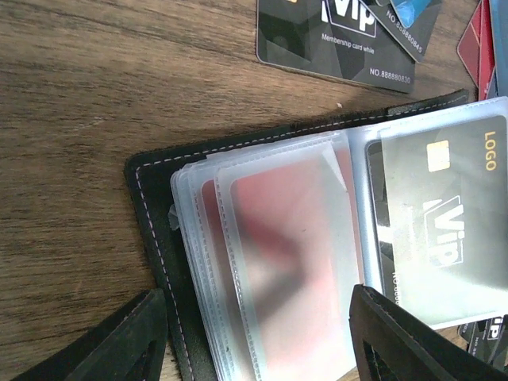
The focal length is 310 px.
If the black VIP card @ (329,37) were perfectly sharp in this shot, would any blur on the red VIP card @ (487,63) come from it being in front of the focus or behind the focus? behind the focus
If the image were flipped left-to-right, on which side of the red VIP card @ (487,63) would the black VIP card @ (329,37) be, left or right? right
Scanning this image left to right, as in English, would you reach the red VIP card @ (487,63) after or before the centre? after
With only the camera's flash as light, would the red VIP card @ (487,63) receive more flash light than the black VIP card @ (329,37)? no
